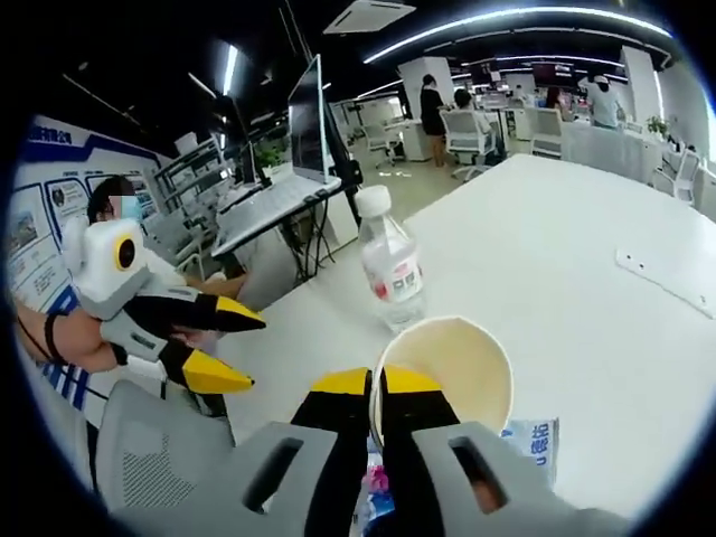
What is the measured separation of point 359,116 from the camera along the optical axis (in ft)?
14.893

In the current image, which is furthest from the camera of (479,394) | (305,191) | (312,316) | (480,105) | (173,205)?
(173,205)

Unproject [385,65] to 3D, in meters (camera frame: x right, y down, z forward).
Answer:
(0.399, -4.468, 4.001)

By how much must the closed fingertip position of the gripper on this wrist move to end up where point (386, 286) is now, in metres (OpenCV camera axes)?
(0.007, -0.031, 0.102)

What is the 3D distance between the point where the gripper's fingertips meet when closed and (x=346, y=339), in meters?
0.181

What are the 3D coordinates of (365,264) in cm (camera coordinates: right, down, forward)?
(-0.3, 0.3, 23.3)

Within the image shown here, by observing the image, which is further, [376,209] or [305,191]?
[305,191]

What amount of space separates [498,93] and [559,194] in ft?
10.117

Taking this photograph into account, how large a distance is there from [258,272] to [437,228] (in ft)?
2.173

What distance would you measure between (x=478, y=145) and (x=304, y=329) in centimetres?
266.5

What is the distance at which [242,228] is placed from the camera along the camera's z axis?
0.382 m

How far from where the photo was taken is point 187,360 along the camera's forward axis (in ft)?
0.360

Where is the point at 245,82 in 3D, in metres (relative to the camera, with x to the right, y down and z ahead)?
(-2.368, -3.481, 3.127)

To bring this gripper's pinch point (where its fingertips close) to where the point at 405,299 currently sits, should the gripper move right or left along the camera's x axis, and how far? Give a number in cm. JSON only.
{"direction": "right", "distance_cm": 2.8}

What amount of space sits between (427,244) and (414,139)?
3860 millimetres

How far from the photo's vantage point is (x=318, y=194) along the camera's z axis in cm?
37.9

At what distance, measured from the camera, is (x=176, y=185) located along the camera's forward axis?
3.255 metres

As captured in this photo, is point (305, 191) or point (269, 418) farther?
point (305, 191)

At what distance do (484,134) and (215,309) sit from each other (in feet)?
9.332

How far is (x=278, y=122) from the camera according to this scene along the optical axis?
408.2 centimetres

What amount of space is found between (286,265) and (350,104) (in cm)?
505.4

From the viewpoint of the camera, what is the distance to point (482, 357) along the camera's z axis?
9.7 cm

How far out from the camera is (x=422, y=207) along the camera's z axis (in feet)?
7.666

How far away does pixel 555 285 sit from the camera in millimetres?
252

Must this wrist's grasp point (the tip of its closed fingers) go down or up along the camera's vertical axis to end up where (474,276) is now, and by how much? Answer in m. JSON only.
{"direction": "up", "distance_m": 0.033}

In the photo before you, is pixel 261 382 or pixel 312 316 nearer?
pixel 261 382

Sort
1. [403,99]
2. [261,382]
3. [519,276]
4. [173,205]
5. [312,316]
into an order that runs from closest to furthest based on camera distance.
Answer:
[261,382] < [519,276] < [312,316] < [173,205] < [403,99]
